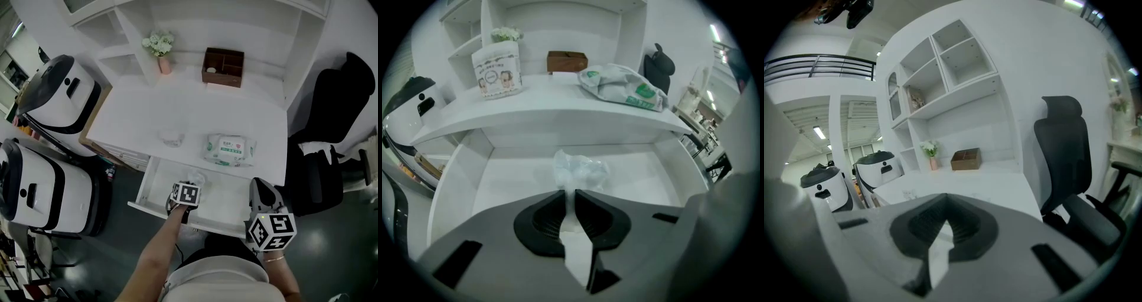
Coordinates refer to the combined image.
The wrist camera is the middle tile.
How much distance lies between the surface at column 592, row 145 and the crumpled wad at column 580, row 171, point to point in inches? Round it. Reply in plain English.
5 inches or so.
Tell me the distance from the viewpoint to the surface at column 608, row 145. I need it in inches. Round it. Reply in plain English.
Estimated at 9 inches.
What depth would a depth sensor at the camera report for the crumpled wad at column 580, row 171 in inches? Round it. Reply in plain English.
The depth is 5 inches.
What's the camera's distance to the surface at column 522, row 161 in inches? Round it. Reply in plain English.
Roughly 7 inches from the viewpoint.
